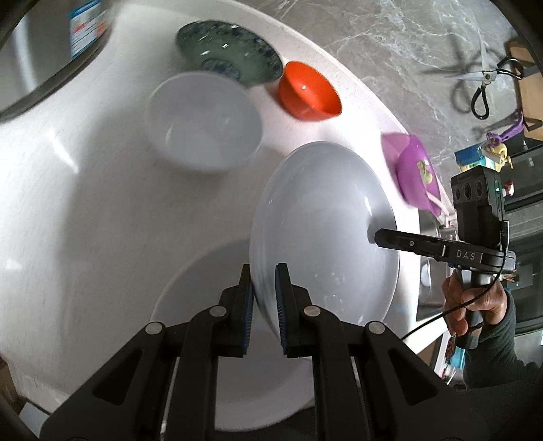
Need to know the nearer one: point (x=380, y=203) or point (x=320, y=335). -> point (x=320, y=335)
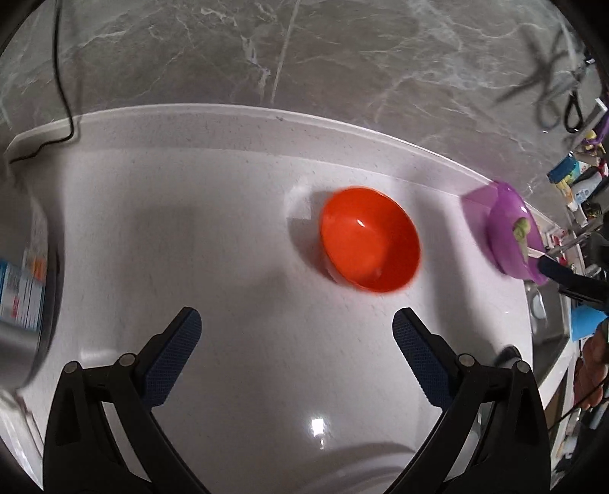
Need to know the nearer one: point (x=342, y=167) or point (x=481, y=233). -> point (x=342, y=167)
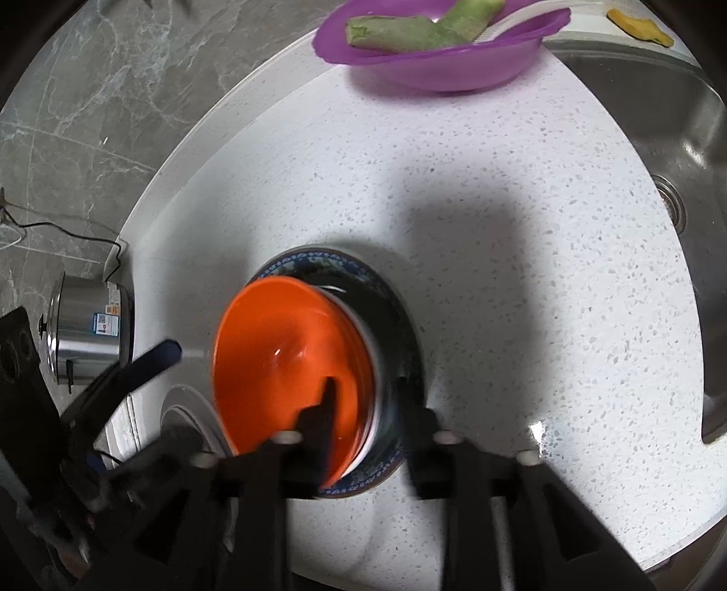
Need to know the nearer one: point (x=395, y=281) or point (x=182, y=276). -> point (x=395, y=281)
